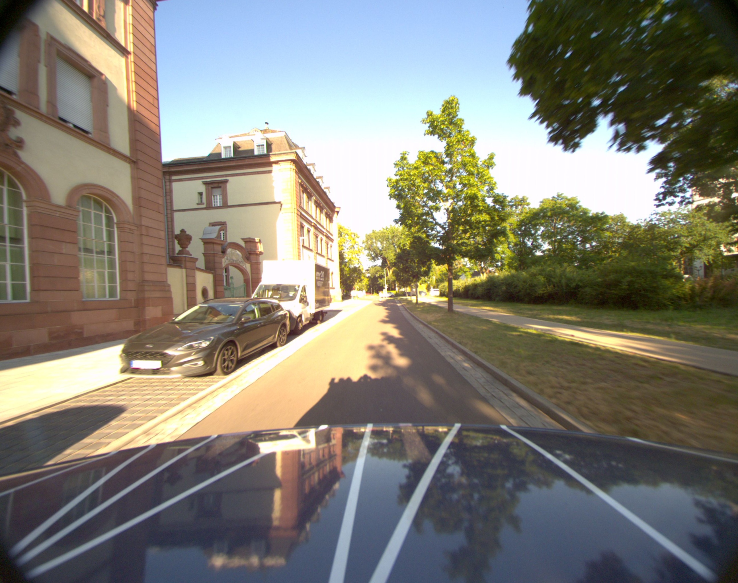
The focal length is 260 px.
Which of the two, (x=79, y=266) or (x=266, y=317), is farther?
(x=79, y=266)

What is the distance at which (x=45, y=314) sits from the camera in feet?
23.8

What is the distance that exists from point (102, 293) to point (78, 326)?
183cm

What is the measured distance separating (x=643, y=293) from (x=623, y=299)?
2.21ft

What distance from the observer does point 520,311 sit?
1495cm

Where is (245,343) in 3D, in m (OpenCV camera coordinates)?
(-2.79, 1.10, 5.76)

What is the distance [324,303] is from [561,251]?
60178 millimetres

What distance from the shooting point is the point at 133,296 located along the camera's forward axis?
9677 millimetres

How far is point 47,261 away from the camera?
7342 mm

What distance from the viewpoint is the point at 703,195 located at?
2638 cm

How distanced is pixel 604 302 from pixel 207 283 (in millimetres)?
19970

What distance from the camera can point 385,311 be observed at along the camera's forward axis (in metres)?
22.5

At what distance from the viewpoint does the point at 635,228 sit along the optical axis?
41933 millimetres

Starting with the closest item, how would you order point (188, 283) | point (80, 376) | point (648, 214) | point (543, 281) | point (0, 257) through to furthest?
point (80, 376)
point (0, 257)
point (188, 283)
point (543, 281)
point (648, 214)

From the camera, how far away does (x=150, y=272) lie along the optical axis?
33.6 ft

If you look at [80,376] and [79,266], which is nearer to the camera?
[80,376]

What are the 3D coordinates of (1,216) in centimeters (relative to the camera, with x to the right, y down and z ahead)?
(-960, -203, 675)

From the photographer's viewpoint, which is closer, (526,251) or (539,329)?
(539,329)

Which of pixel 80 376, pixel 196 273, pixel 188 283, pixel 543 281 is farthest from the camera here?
pixel 543 281

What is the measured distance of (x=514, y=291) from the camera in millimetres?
18402

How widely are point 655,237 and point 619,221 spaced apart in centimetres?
1310

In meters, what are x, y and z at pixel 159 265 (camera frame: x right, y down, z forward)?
(-8.68, -1.18, 10.64)

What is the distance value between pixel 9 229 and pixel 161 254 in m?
3.87
